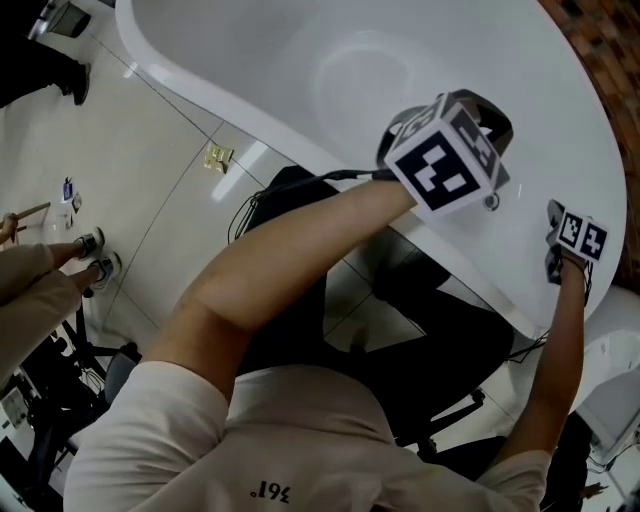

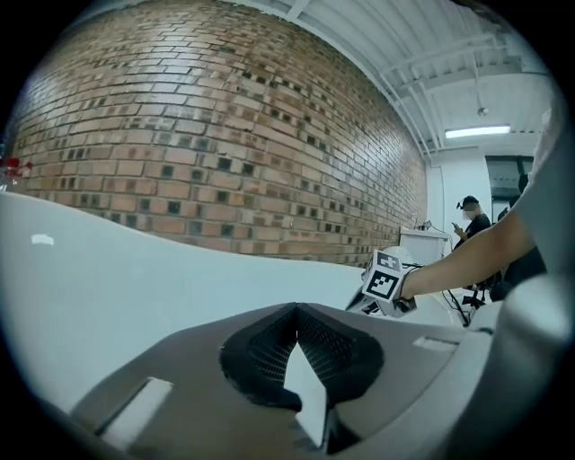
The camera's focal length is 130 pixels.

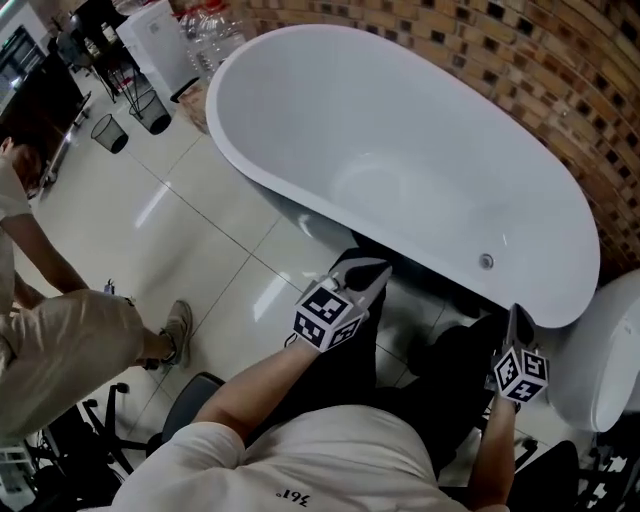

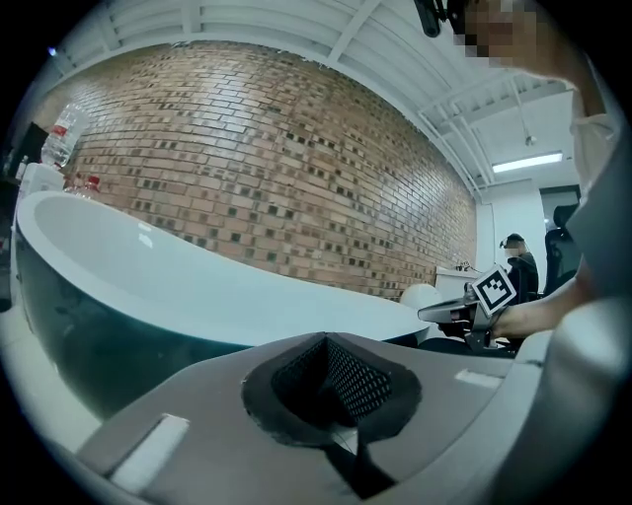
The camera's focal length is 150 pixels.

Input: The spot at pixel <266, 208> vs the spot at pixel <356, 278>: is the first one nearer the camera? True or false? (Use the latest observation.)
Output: true
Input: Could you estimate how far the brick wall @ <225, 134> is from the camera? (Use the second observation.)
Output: 41.9 cm
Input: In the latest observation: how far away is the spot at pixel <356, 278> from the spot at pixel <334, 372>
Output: 89.0 cm
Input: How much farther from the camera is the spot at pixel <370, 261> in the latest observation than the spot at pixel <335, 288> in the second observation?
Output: 36.5 cm
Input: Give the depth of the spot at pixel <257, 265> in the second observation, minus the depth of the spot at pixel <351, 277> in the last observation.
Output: -44.0 cm
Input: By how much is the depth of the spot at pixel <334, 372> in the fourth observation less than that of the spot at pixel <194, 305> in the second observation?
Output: 27.2 cm
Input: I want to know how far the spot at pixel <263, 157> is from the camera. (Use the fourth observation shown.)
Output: 70.2 cm
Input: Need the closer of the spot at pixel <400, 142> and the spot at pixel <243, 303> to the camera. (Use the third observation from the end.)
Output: the spot at pixel <243, 303>
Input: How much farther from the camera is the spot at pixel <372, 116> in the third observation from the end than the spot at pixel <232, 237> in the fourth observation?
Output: 18.5 cm
